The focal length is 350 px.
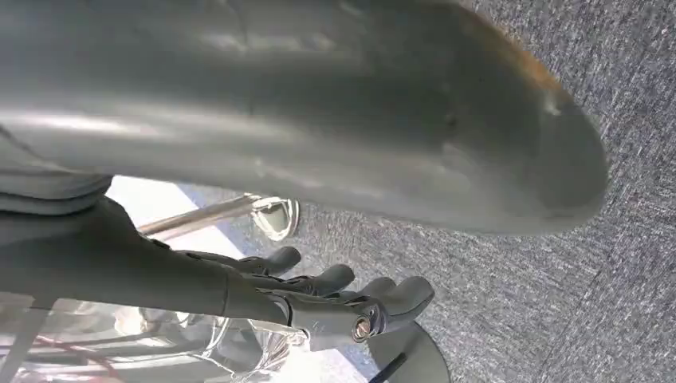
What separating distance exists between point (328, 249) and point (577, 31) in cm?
87.2

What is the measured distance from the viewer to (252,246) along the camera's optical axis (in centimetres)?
160.6

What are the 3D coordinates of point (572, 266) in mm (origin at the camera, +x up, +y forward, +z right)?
(-129, 610, 418)

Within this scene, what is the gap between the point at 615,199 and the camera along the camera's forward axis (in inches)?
21.10

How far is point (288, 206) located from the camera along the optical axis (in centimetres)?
123.2

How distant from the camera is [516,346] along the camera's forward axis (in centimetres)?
74.4

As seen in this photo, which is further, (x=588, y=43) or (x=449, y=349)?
(x=449, y=349)

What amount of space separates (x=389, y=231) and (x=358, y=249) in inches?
6.09

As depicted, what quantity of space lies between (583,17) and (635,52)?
8.7 cm

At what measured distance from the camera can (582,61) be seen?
514mm

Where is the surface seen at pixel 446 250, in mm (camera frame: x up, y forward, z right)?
(-131, 805, 251)

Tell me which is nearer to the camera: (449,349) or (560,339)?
(560,339)

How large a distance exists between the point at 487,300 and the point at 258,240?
3.408 ft

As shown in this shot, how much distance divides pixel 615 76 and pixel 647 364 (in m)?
0.476

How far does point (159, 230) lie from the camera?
1030 millimetres

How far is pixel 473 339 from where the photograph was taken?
32.47 inches

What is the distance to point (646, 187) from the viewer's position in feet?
1.654

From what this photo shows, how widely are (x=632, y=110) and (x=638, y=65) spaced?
6.2 centimetres

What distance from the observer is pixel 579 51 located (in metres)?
0.514

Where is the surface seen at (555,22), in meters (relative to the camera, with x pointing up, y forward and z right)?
(0.263, 0.524, 0.333)

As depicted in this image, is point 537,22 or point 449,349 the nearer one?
point 537,22
